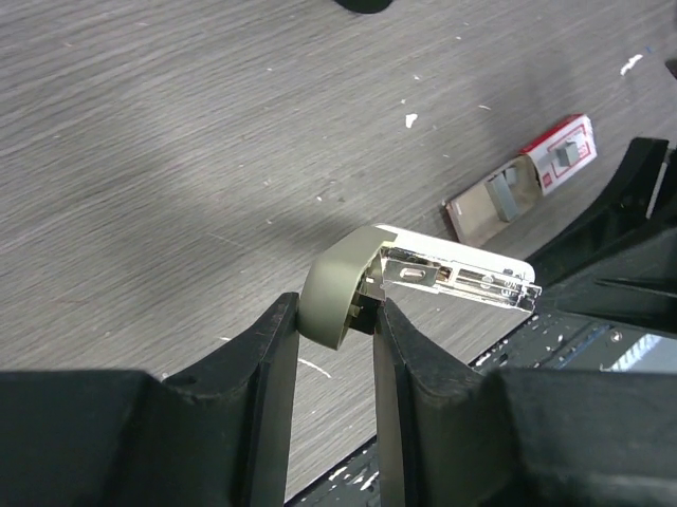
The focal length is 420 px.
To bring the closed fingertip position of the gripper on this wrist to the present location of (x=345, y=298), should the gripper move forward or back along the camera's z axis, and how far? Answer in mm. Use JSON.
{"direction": "back", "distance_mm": 26}

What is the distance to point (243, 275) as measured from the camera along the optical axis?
243 millimetres

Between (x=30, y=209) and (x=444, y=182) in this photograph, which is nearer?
(x=30, y=209)

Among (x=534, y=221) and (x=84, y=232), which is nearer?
(x=84, y=232)

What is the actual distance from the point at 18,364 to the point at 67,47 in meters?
0.15

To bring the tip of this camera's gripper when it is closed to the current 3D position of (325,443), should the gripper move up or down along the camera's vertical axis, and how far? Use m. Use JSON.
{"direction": "down", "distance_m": 0.112}

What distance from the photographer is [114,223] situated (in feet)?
0.69

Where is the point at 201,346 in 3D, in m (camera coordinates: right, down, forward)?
(-0.079, 0.053, 0.239)

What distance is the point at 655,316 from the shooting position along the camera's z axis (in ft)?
0.76

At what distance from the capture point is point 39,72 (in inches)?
7.45

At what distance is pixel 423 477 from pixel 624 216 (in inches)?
10.22

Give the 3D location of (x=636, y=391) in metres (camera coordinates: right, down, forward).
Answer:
(0.025, 0.011, 0.034)

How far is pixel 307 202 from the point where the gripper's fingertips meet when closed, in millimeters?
116

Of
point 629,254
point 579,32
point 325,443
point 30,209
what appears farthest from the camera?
point 579,32

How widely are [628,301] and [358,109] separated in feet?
0.63

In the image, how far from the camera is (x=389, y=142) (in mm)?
270

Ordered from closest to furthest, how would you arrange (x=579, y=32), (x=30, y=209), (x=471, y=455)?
1. (x=471, y=455)
2. (x=30, y=209)
3. (x=579, y=32)

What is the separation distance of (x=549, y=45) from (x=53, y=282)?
1.205 feet

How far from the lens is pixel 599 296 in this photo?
0.23 metres

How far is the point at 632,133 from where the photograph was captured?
0.37 metres

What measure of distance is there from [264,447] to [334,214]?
19.9cm

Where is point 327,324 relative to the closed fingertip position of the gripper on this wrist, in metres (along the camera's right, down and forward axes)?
(-0.001, 0.004, -0.023)

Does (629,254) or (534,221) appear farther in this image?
(534,221)

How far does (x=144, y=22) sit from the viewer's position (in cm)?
20.3

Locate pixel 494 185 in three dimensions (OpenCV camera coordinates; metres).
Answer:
(0.114, -0.051, 0.303)

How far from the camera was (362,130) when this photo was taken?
10.27 inches
